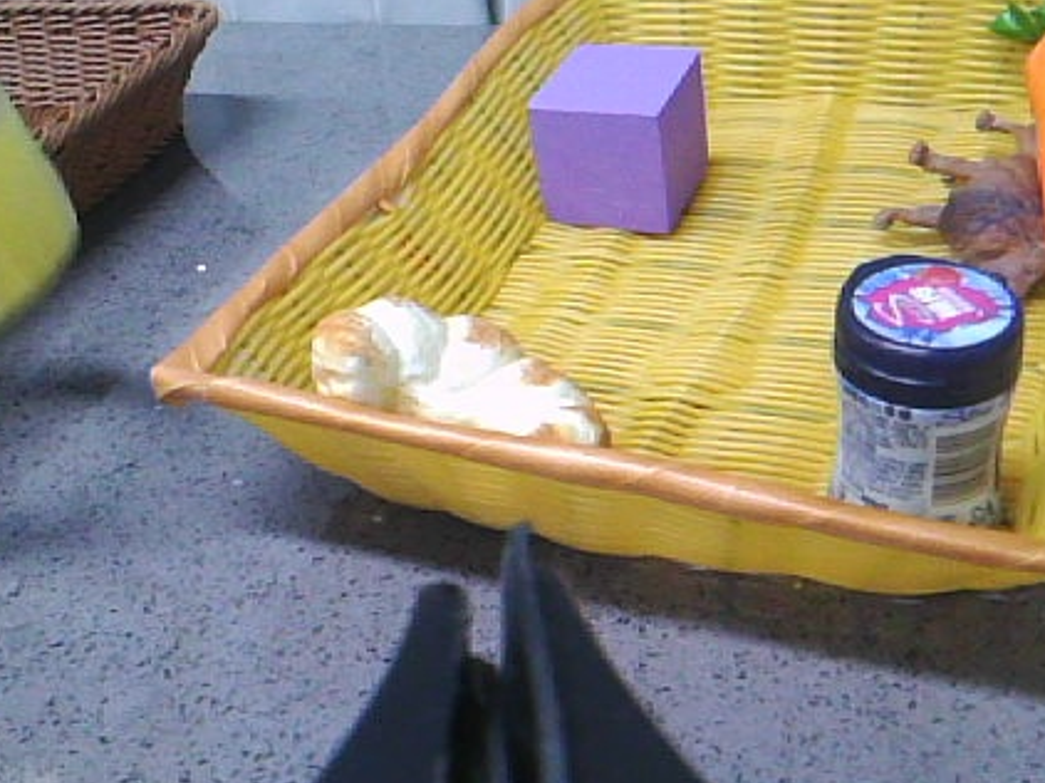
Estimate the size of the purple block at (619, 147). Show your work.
Actual size ≈ 8.2 cm
Edges: (619, 45), (619, 226)
Size in pixels = 226 − 45 = 181 px
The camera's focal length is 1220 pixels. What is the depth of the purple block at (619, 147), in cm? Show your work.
Depth = focal length × actual size / size in pixels = 1220 × 8.2 / 181 = 55.3 cm
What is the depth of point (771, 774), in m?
0.314
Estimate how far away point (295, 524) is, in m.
0.413
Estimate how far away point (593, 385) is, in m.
0.450
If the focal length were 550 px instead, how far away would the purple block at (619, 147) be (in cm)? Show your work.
Depth = focal length × actual size / size in pixels = 550 × 8.2 / 181 = 24.9 cm
